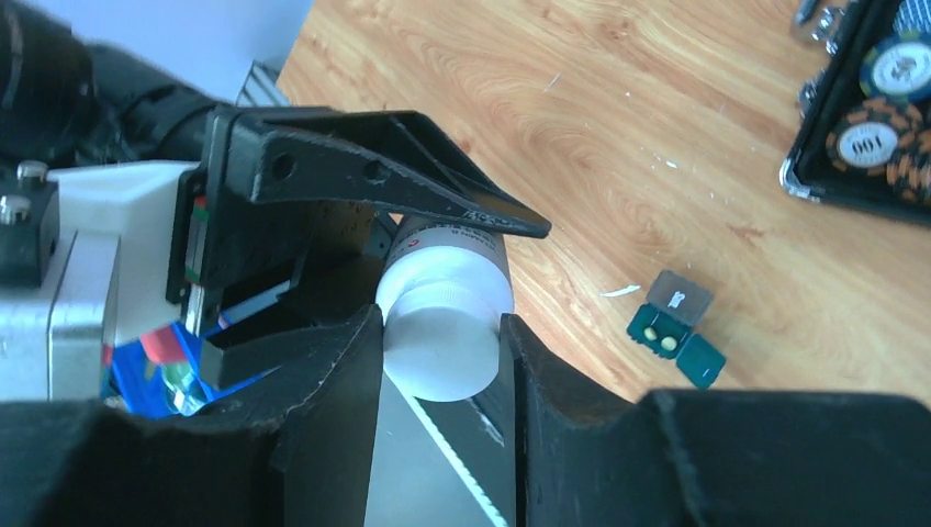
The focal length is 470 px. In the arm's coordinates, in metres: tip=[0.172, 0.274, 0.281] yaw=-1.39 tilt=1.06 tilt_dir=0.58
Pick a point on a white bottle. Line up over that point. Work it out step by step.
White bottle: at (444, 299)
Where the gripper would land: (441, 317)
Offset right in the image ≈ 0.004 m
Offset up in the image ≈ 0.006 m
Image right, in the arm's axes = (cos(yaw), sin(yaw)) = (cos(-1.39), sin(-1.39)) = (0.180, -0.984)
Image up, in the arm's axes = (-sin(yaw), cos(yaw)) = (0.984, 0.180)
Move = offset right × image right + offset up × image up = 0.004 × (0.180, -0.984) + 0.006 × (0.984, 0.180) = (0.007, -0.003) m
Target = tip + move = (0.172, 0.274) + (0.007, -0.003) = (0.179, 0.271) m
Length of the move = √(0.007² + (-0.003)²) = 0.008 m
Already lined up (within 0.02 m)? 0.008 < 0.02, so yes
